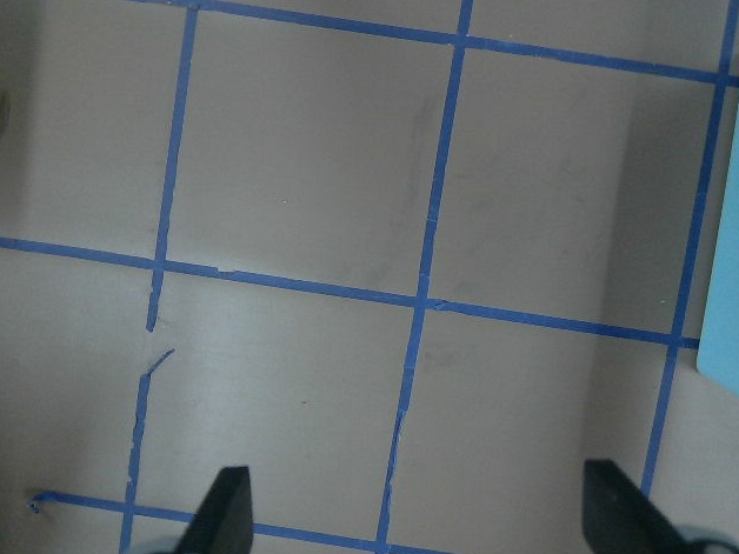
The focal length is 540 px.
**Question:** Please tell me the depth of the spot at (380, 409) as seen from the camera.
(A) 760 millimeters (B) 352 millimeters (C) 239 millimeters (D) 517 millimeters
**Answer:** (D) 517 millimeters

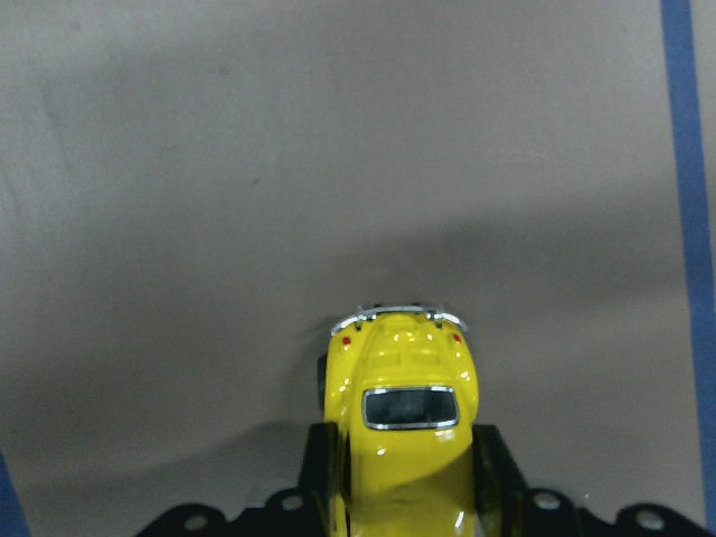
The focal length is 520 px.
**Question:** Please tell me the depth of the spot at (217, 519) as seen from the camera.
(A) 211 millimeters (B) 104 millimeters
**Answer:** (B) 104 millimeters

